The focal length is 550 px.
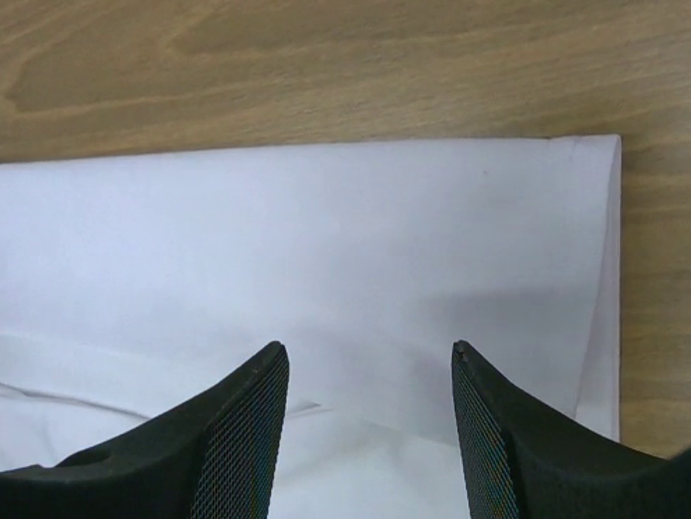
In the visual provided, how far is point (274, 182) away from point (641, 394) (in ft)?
0.497

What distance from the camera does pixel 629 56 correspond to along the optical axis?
0.156m

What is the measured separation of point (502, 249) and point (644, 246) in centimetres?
4.4

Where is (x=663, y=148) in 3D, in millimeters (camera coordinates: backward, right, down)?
(-156, 95, -33)

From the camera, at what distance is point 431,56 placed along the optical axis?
0.183m

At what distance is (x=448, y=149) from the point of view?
6.92 inches

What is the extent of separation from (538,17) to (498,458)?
138 mm

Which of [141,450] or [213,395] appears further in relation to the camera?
[213,395]

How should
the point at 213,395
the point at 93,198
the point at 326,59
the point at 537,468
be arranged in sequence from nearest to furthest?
the point at 537,468
the point at 213,395
the point at 326,59
the point at 93,198

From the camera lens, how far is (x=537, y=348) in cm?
17.1

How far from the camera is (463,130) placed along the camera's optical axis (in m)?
0.182

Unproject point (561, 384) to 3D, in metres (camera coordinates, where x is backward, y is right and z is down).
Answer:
(-0.169, 0.069, 0.040)

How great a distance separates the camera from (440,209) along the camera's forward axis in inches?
7.14

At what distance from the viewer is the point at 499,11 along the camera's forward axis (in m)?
0.171

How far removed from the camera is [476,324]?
0.596 ft

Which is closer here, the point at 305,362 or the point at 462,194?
the point at 462,194

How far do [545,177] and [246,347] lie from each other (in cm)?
14.1

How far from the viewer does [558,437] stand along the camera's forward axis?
7.9 cm

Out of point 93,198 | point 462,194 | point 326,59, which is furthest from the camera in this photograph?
point 93,198

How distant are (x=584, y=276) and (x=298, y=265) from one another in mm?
109

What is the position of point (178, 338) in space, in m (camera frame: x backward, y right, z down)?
(-0.249, -0.074, 0.036)

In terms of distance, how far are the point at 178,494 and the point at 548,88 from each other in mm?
153

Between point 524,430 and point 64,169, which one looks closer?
point 524,430
